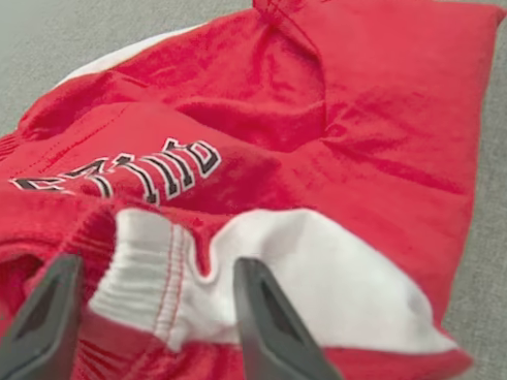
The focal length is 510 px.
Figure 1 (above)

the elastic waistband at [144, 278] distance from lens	10.2 cm
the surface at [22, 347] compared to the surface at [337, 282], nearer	the surface at [22, 347]
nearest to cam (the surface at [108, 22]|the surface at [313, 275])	the surface at [313, 275]
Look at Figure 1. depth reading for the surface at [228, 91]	24.5 cm
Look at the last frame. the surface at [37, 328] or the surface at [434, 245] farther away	the surface at [434, 245]
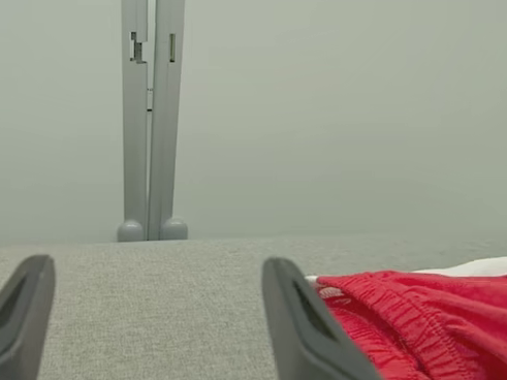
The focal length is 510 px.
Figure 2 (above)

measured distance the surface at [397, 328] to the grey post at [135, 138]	51.4 cm
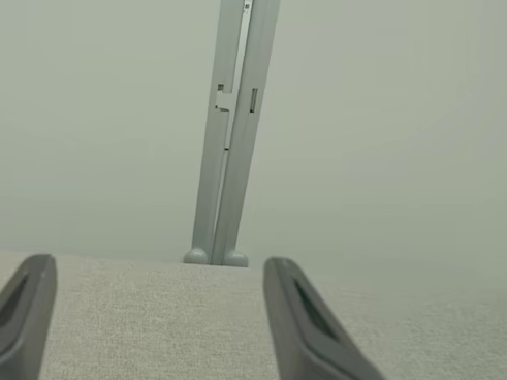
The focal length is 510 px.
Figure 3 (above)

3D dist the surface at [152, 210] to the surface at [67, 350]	48.1 cm
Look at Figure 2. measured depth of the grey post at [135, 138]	69.7 cm
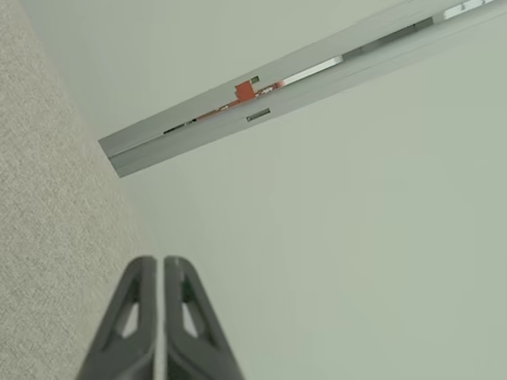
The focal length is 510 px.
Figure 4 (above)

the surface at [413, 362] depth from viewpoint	102.1 cm
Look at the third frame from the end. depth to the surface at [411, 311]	26.2 cm
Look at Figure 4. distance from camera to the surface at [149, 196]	82.7 cm
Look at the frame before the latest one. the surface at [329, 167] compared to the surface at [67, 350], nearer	the surface at [67, 350]
